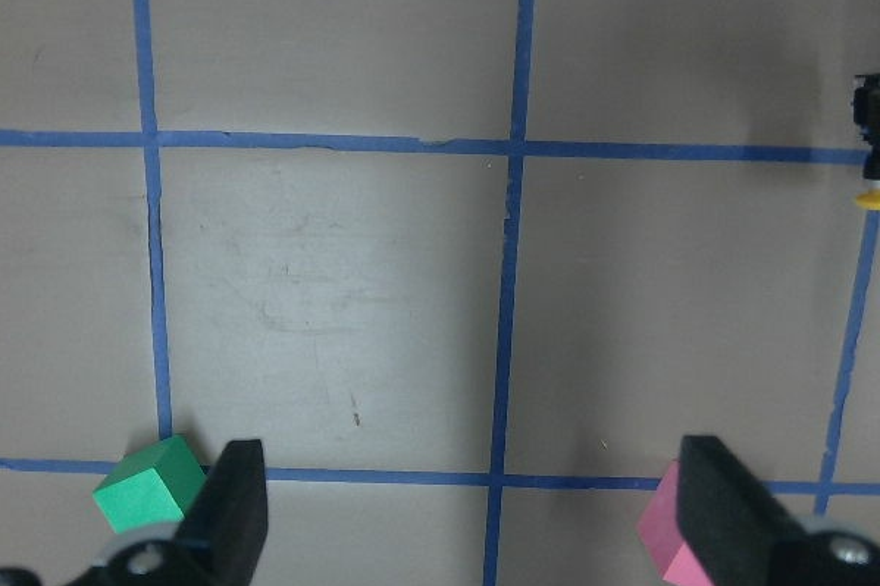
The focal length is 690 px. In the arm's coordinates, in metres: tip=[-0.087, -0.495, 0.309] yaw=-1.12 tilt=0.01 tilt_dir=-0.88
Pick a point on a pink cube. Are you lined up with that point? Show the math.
Pink cube: at (679, 566)
Where the gripper would land: (445, 248)
Gap right in the picture ≈ 0.152 m
Gap up in the picture ≈ -0.206 m
Picture right, in the arm's axes = (cos(yaw), sin(yaw)) = (cos(-1.12), sin(-1.12)) = (0.436, -0.900)
Picture up, in the arm's axes = (-sin(yaw), cos(yaw)) = (0.900, 0.436)
Move = gap right × picture right + gap up × picture up = 0.152 × (0.436, -0.900) + (-0.206) × (0.900, 0.436) = (-0.119, -0.227) m
Goal = tip + move = (-0.087, -0.495) + (-0.119, -0.227) = (-0.206, -0.722) m
Distance to move = √((-0.119)² + (-0.227)²) = 0.256 m
Lined up (within 0.02 m)? 0.256 ≥ 0.02, so no
